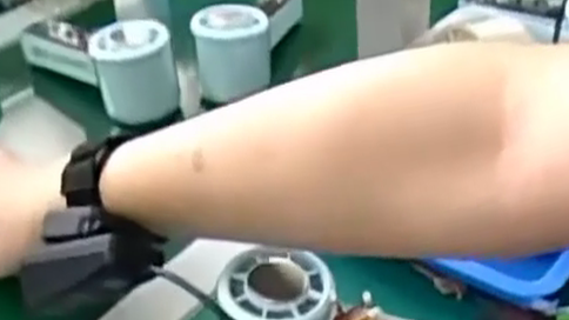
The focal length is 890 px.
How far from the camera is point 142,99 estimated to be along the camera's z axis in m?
0.661

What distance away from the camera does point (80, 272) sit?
1.364 feet

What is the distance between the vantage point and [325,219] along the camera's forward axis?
37.0cm

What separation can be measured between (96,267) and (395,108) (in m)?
0.167

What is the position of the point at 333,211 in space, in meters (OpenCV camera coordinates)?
(0.020, 0.021, 0.365)

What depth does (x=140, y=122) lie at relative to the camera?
2.222 ft

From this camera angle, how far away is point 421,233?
0.352 metres

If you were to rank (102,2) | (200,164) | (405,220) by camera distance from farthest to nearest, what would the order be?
1. (102,2)
2. (200,164)
3. (405,220)

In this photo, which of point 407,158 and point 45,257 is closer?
point 407,158

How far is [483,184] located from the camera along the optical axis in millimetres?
320

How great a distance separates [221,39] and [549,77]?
1.254 feet

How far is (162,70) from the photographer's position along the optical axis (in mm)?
654

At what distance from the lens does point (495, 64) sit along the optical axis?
318mm

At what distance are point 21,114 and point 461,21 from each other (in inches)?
14.80

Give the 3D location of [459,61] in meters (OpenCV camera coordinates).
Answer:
(0.064, -0.036, 0.325)

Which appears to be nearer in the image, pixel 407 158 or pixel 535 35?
pixel 407 158

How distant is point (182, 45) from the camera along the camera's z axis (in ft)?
3.186

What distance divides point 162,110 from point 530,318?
317 millimetres

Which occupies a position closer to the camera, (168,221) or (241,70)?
(168,221)

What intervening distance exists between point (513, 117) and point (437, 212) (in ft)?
0.178

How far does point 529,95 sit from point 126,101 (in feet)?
1.354

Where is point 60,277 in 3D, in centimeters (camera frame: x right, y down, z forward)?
(-10.4, 5.5, 42.5)

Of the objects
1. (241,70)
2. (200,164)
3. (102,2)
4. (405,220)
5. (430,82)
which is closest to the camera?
(430,82)
